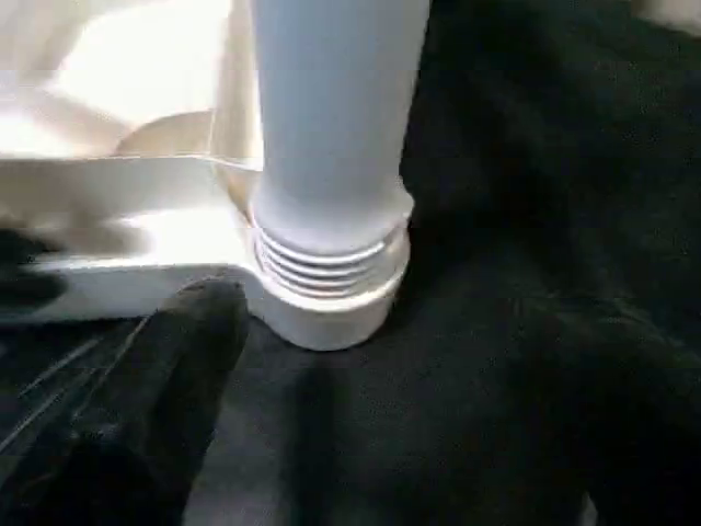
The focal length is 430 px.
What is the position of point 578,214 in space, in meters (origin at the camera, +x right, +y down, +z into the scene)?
(0.113, -0.025, 0.213)

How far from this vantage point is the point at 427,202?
0.214 m

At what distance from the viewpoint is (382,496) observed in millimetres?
139

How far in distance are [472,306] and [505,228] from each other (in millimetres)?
48

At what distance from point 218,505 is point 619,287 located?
0.592 ft

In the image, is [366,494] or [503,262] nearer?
[366,494]

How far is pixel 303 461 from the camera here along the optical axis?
14.4 centimetres

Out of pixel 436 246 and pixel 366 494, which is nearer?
pixel 366 494

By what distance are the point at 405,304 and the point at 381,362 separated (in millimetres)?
28

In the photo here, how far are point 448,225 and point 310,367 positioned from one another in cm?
9.4

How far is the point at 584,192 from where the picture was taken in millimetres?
222

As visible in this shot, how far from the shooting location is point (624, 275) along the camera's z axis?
0.193m

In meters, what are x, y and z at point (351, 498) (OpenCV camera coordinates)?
(0.001, 0.075, 0.139)

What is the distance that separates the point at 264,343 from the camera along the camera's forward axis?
16.6 cm

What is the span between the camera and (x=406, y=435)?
5.92 inches

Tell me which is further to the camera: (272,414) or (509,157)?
(509,157)

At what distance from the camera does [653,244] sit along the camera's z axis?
0.204 m
